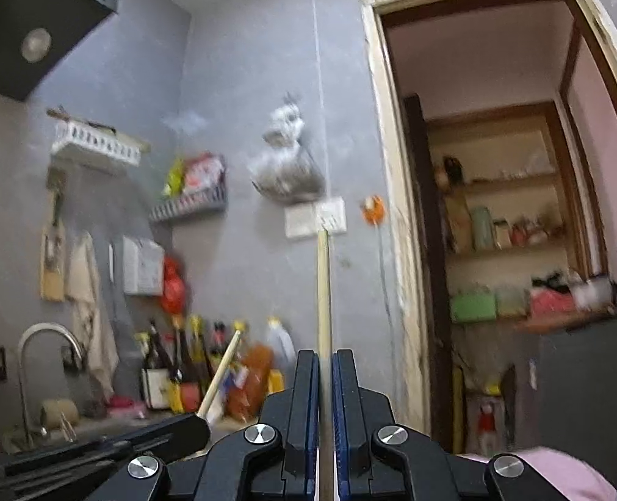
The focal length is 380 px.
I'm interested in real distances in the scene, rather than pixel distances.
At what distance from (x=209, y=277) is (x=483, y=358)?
1615mm

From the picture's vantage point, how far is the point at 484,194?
6.735 feet

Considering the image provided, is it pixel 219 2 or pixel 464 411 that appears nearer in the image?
pixel 219 2

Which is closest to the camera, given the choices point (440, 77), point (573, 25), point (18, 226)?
point (18, 226)

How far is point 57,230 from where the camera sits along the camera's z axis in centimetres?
82.9

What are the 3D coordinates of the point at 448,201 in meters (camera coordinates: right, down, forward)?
(0.825, -0.297, 2.105)

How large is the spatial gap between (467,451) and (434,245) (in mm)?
1044

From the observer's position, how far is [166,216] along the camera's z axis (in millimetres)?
1126

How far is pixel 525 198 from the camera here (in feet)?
6.36

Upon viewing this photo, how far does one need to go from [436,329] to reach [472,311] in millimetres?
549

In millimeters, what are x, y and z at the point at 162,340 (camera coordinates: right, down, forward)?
(-431, 261, 1025)

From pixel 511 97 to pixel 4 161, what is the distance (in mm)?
2414

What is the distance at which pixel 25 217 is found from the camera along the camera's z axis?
750 mm

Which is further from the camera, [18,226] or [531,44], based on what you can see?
[531,44]

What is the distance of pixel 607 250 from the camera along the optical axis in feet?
4.67

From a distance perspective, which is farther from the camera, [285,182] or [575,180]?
[575,180]

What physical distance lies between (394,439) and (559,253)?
2238 millimetres

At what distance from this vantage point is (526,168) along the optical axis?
1883mm

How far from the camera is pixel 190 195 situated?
3.535 ft

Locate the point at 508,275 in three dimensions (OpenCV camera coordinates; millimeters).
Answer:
(1138, 136, 1929)

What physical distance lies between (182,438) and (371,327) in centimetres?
78.1

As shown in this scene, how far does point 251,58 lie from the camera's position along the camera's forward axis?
1.19 metres

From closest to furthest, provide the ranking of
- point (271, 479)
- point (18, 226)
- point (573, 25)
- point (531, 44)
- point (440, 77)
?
point (271, 479)
point (18, 226)
point (573, 25)
point (531, 44)
point (440, 77)
